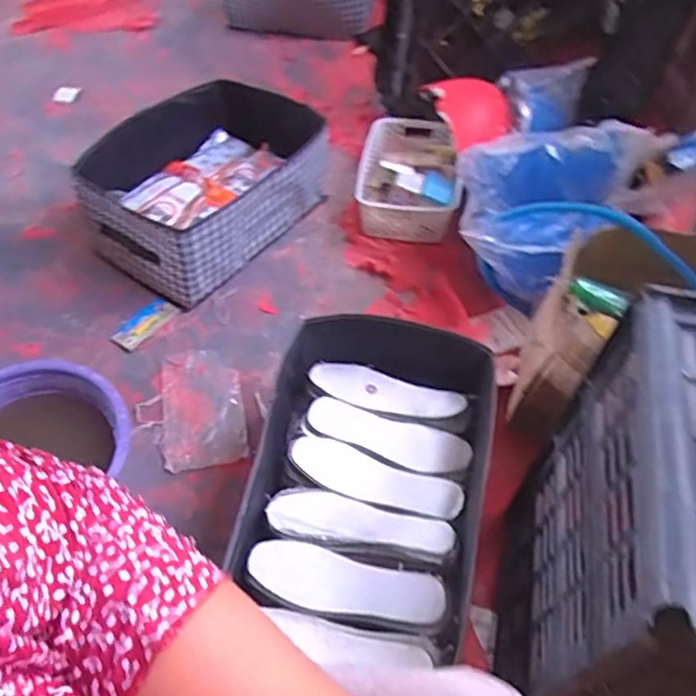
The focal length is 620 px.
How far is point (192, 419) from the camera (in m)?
1.002
